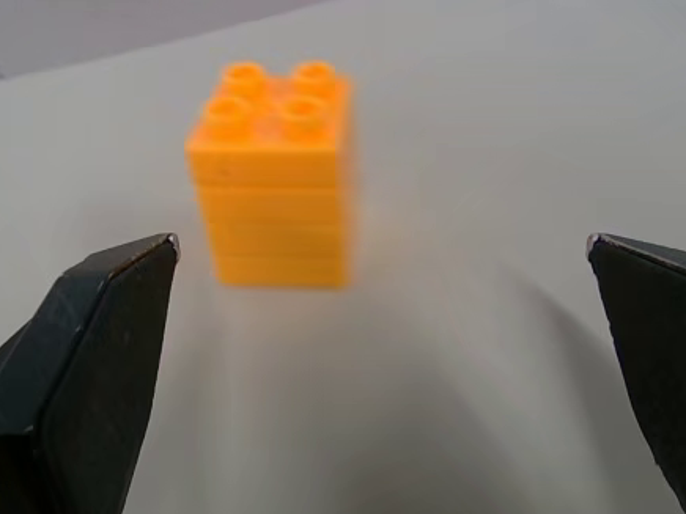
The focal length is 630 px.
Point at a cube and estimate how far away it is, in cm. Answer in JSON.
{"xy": [269, 175], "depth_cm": 11.9}
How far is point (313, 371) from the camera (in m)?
0.120
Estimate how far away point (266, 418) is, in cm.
11.3
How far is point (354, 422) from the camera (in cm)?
11.1
